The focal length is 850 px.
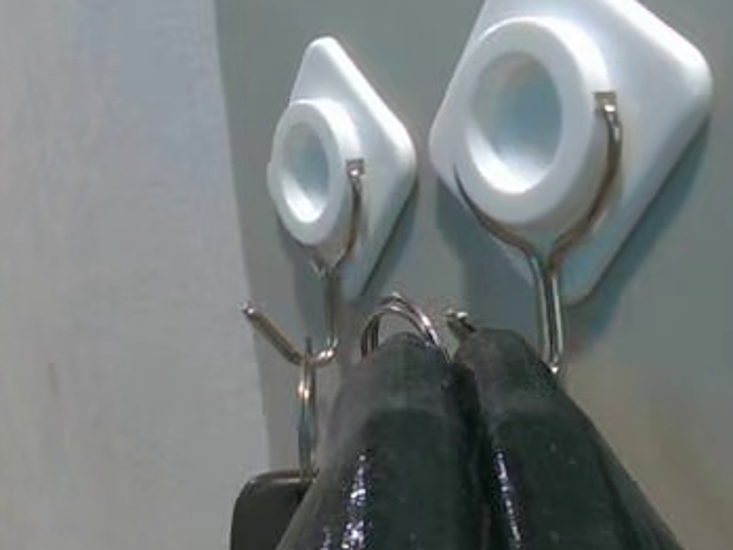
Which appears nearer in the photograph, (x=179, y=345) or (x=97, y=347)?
(x=179, y=345)

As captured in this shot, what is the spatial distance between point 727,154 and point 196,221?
17.5 cm

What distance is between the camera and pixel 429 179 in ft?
0.497

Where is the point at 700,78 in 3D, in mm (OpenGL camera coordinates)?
(40, 24, -103)

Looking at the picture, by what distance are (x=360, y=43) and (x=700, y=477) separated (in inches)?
3.98

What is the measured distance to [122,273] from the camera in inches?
12.57

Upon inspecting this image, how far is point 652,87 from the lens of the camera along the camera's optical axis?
4.20 inches

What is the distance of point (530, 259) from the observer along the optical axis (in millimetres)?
125

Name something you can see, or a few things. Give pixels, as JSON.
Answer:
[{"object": "key ring", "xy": [395, 324]}]

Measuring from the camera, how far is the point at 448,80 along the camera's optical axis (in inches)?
5.64

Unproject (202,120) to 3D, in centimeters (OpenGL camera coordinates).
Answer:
(-4.5, 4.2, -23.9)

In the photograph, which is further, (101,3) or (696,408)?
(101,3)

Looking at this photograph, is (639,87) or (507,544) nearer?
(507,544)

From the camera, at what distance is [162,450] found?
0.300 metres

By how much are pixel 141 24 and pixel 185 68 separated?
0.115ft

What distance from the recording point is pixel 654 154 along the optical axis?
10.6 cm

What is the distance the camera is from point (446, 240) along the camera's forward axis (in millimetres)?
148

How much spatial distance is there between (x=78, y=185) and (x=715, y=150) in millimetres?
296
